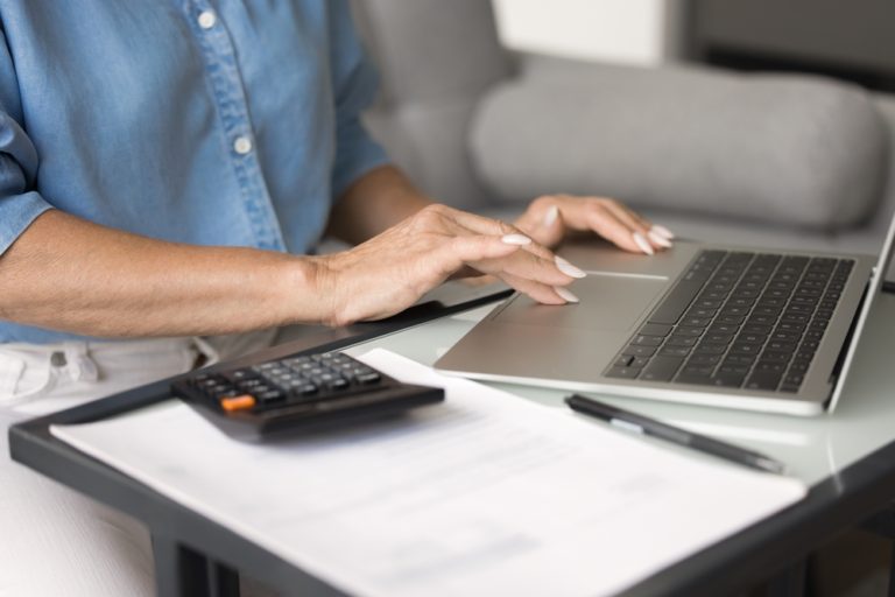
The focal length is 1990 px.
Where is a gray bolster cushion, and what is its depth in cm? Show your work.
Position in the image: (686, 141)
Edge pixels: (473, 124), (886, 159)
Size in the image = sqrt((886 - 473)^2 + (159 - 124)^2) = 414 px
Real size: about 43.7 cm
Distance from the camera = focal length * real size / size in the image = 1990 * 43.7 / 414 = 210.1 cm
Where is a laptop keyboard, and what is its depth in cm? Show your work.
Position in the image: (738, 323)
Edge pixels: (605, 372), (847, 279)
Size in the image = sqrt((847 - 605)^2 + (372 - 279)^2) = 259 px
Real size: about 15.9 cm
Distance from the camera = focal length * real size / size in the image = 1990 * 15.9 / 259 = 122.2 cm
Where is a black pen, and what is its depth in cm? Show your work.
Position in the image: (672, 434)
Edge pixels: (565, 399), (784, 469)
Size in the image = sqrt((784 - 565)^2 + (469 - 399)^2) = 230 px
Real size: about 12.2 cm
Distance from the camera = focal length * real size / size in the image = 1990 * 12.2 / 230 = 105.6 cm
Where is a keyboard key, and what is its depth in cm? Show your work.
Position in the image: (677, 300)
Edge pixels: (656, 322), (699, 276)
Size in the image = sqrt((699 - 656)^2 + (322 - 276)^2) = 63 px
Real size: about 4.0 cm
Distance from the camera = focal length * real size / size in the image = 1990 * 4.0 / 63 = 126.3 cm
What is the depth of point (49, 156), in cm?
136.1
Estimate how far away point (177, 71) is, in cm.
141.4
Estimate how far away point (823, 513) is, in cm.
99.0
